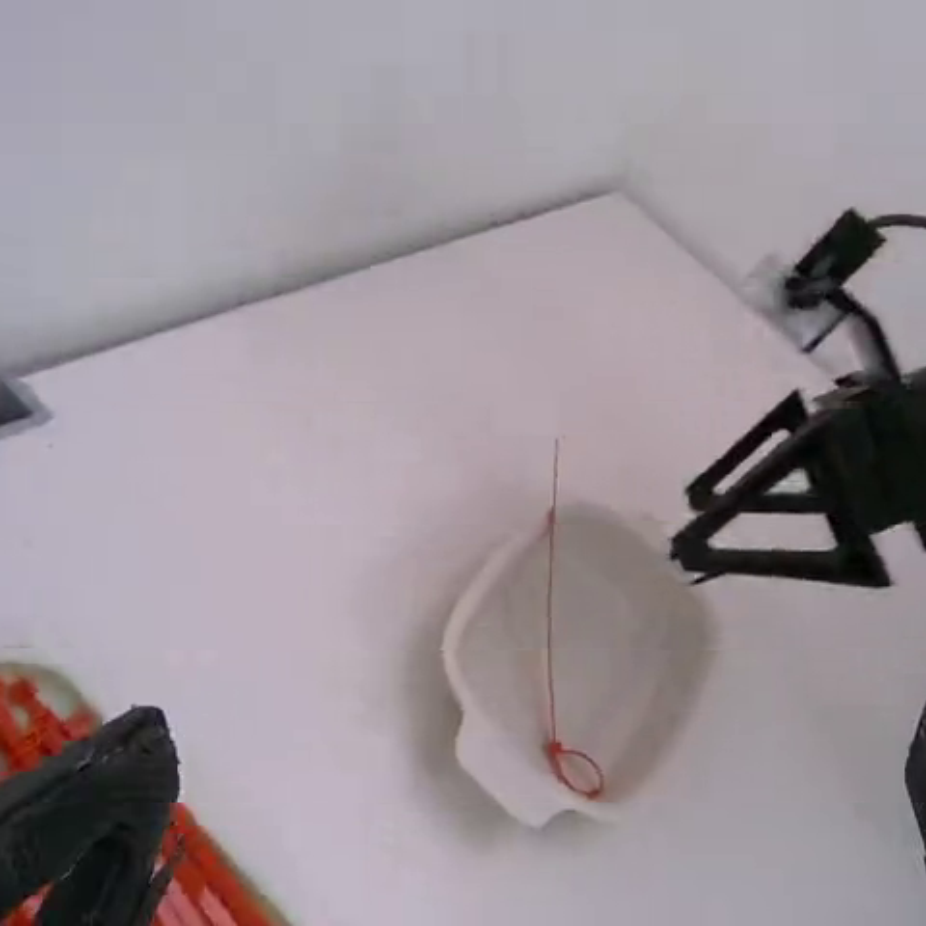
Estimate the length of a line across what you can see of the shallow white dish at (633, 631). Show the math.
Real size ≈ 15.6 cm
Opposite edges: (483, 571), (667, 755)
Apparent size = √((667 - 483)² + (755 - 571)²) = 260 px
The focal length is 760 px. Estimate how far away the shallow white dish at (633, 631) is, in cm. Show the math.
Distance = focal length · real size / apparent size = 760 · 15.6 / 260 = 45.6 cm
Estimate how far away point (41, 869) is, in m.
0.070
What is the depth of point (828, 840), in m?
0.470
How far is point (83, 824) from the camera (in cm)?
7.6
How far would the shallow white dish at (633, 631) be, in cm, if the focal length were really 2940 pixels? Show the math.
Distance = focal length · real size / apparent size = 2940 · 15.6 / 260 = 176.4 cm
